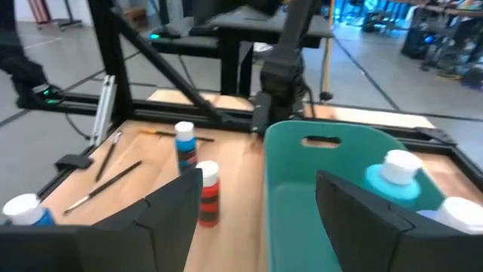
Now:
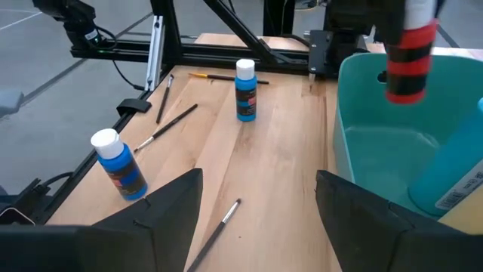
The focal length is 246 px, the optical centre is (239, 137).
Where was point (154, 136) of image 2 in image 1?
[90, 195]
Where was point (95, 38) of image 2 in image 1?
[44, 91]
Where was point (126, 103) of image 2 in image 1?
[66, 160]
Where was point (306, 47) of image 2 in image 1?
[253, 106]
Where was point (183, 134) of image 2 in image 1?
[121, 193]
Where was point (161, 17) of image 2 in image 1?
[112, 76]
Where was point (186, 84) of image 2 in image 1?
[134, 140]
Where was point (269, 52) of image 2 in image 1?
[214, 112]
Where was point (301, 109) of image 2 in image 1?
[241, 167]
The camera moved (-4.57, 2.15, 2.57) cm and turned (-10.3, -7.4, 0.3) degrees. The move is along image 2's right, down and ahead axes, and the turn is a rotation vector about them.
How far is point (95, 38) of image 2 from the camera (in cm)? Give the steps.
Match in image 1: (44, 91)
Lens distortion: small
Corrected for the turn = (44, 91) rotated by (10.3, 7.4, -0.3) degrees = (83, 50)
Parallax in x = 83 - 95 = -12 px
Pixels from centre = 83 - 239 = -156 px
Depth = (focal length * move right - pixels from centre * move ahead) / parallax = (246 * (-4.57) - (-156) * 2.57) / (-12) = (-1124.22 - (-400.92)) / (-12) = -723.3 / (-12) = 60.3 cm
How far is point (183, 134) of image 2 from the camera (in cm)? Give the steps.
Match in image 1: (121, 193)
Lens distortion: small
Corrected for the turn = (121, 193) rotated by (10.3, 7.4, -0.3) degrees = (160, 147)
Parallax in x = 160 - 183 = -23 px
Pixels from centre = 160 - 239 = -79 px
Depth = (focal length * move right - pixels from centre * move ahead) / parallax = (246 * (-4.57) - (-79) * 2.57) / (-23) = (-1124.22 - (-203.03)) / (-23) = -921.19 / (-23) = 40.1 cm
